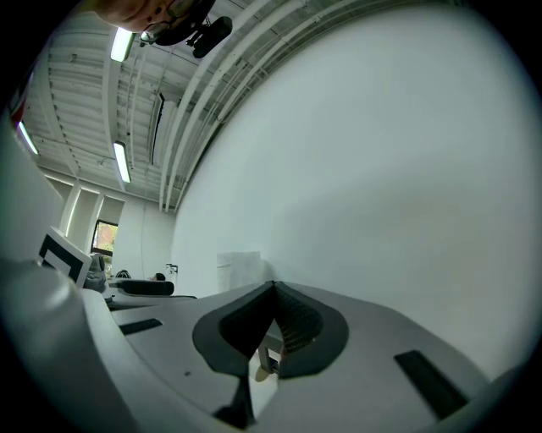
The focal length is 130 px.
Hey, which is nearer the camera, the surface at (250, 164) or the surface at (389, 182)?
the surface at (389, 182)
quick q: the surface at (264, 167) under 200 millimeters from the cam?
no
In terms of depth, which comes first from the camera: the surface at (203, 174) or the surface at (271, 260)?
the surface at (271, 260)
